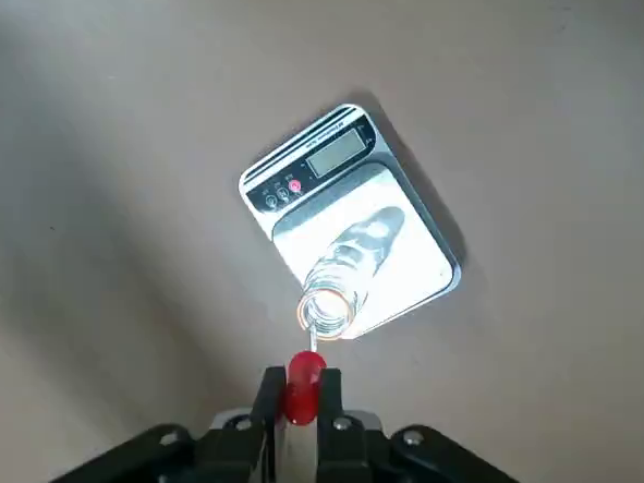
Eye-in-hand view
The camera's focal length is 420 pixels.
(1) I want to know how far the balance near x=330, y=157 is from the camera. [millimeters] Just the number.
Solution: 392
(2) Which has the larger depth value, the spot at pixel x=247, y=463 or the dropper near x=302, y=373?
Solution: dropper near x=302, y=373
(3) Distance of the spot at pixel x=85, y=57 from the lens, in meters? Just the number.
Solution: 0.429
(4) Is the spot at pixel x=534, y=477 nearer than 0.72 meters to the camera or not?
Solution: Yes.
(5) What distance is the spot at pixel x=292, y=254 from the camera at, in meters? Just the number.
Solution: 0.413
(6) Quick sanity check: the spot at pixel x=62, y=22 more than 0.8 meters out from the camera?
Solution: No.
